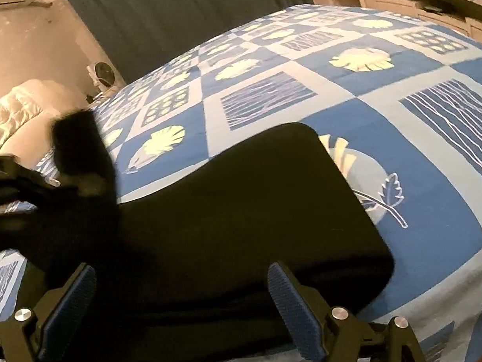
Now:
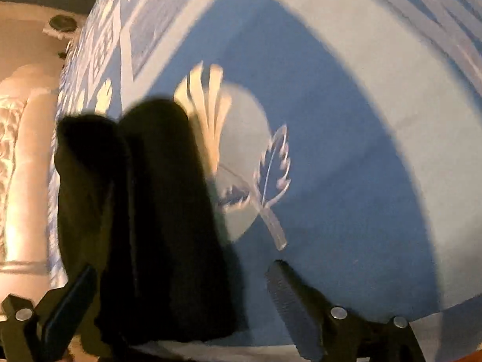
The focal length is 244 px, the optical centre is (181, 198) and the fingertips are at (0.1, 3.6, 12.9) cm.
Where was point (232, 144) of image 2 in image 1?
[355, 179]
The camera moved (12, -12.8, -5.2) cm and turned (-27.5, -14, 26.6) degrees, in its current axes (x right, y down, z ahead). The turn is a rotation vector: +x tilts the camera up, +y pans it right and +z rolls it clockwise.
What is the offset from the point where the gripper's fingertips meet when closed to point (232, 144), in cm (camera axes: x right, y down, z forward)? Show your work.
Same point in image 1: (355, 179)
Lens distortion: too large to triangulate
Depth ≈ 14.4 cm
Right of the camera = (x − centre x) × depth / focal length = (232 − 181) × 14.4 / 244 = 3.0 cm
Down from the camera = (y − centre y) × depth / focal length = (144 − 198) × 14.4 / 244 = -3.2 cm
From the fingertips = (right, down, depth) − fingertips = (3.0, -3.2, 14.4) − (0.1, 3.6, 12.9) = (2.9, -6.8, 1.5) cm
Between the fingers? no
